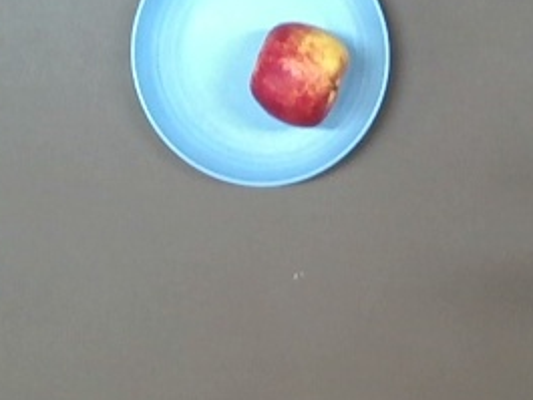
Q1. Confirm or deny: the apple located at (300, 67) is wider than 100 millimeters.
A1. no

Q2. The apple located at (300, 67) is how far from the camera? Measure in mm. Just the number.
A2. 546

